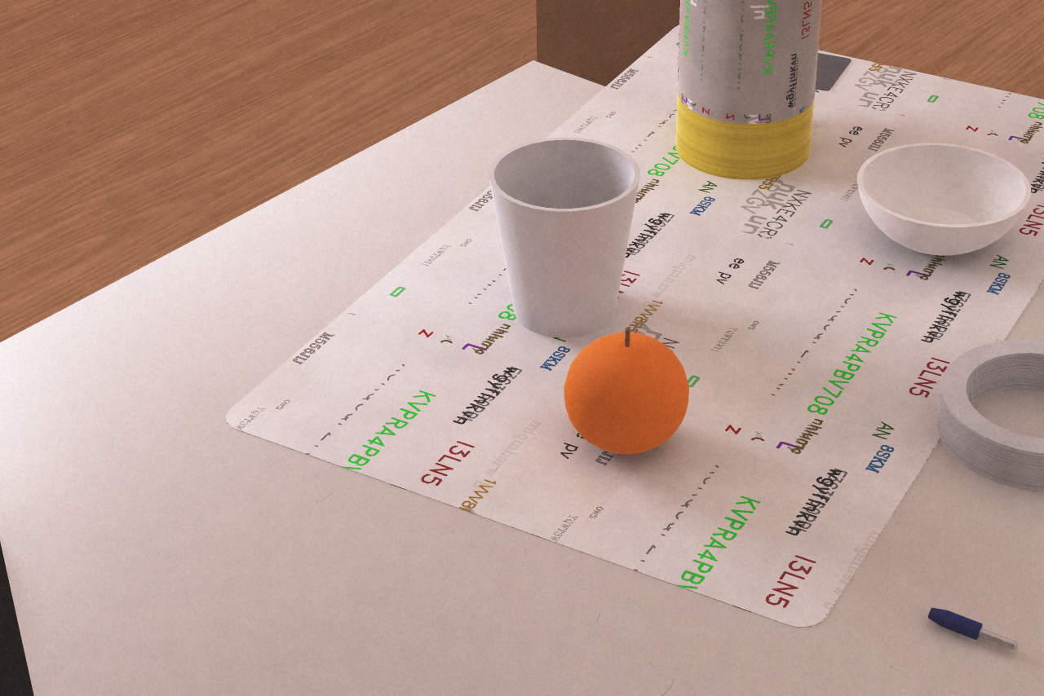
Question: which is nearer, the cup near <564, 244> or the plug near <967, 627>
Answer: the plug

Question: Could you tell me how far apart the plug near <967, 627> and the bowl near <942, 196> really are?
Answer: 0.389 m

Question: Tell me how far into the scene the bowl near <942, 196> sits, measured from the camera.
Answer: 1.188 m

